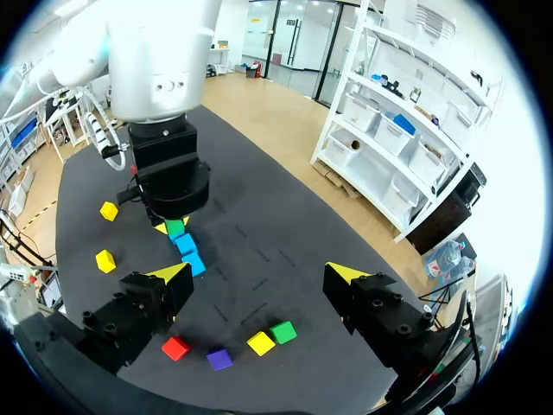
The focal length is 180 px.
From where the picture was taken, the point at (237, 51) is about 3.0 metres away.
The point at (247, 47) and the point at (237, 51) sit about 0.3 metres from each other.
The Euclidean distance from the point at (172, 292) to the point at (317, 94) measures 3.5 metres.
